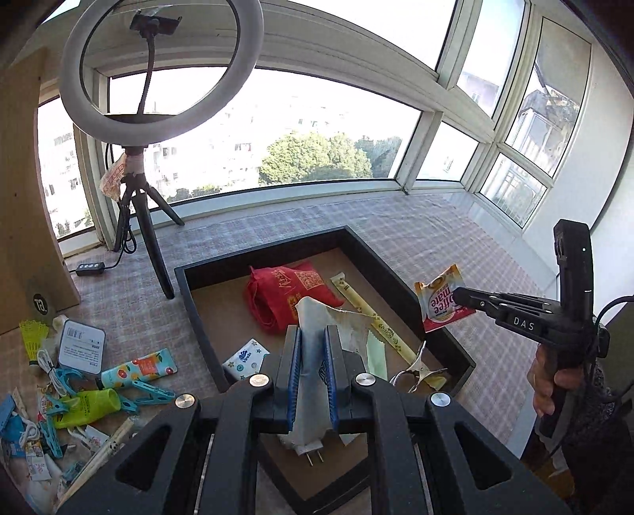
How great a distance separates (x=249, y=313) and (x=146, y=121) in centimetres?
29.8

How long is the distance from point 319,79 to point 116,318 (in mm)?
590

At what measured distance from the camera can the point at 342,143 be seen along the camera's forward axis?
0.588 metres

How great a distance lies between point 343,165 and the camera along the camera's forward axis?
650mm

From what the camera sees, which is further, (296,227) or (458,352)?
(296,227)

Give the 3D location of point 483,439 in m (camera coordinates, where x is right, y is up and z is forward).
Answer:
(0.049, -0.049, 0.044)

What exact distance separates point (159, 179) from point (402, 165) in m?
0.758

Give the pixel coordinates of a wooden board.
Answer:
(24, 198)

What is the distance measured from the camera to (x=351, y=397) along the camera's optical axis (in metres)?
0.074

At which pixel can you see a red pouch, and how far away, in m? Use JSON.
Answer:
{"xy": [291, 293], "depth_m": 0.329}

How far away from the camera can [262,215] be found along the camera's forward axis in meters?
0.514

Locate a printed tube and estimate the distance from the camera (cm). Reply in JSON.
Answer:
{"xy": [139, 367], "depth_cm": 22.3}

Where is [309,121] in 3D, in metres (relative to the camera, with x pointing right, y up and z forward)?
(-0.010, 0.339, 0.487)

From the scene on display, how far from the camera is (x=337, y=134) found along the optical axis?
0.557 meters

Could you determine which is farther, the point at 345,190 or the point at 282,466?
the point at 345,190

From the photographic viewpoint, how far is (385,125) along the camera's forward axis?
2.010 ft

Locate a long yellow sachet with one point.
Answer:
[369,313]

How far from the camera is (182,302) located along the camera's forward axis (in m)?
0.322

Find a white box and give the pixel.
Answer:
[81, 347]

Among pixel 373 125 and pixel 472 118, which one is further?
pixel 472 118

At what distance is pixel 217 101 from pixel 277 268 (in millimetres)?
249

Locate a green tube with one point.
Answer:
[89,406]

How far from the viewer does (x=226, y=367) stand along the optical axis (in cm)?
24.8
